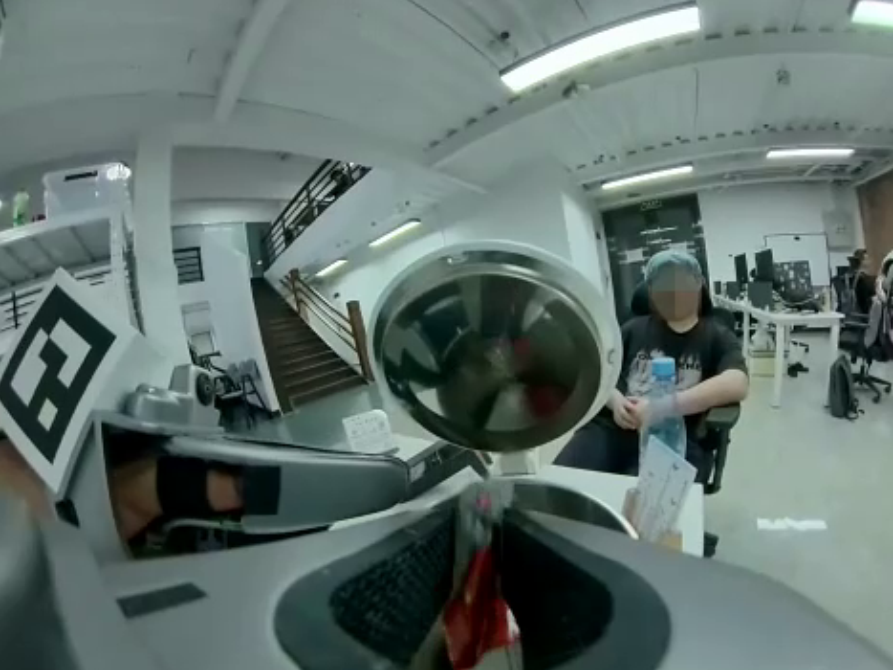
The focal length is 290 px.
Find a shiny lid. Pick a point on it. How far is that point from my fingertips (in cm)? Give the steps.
Where the fingertips would meet: at (463, 507), depth: about 10.7 cm
Shiny lid: at (494, 347), depth: about 13.3 cm
Ahead = object depth - fingertip depth = 13.3 - 10.7 = 2.6 cm
Right of the fingertips: about 1.3 cm
Down from the fingertips: about -6.4 cm
Straight-line distance = sqrt(ahead^2 + right^2 + down^2) = sqrt(2.6^2 + 1.3^2 + (-6.4)^2) = 7.0 cm
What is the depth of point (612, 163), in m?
3.298
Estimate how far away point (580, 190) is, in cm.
396.0
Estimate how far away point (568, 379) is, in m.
0.140
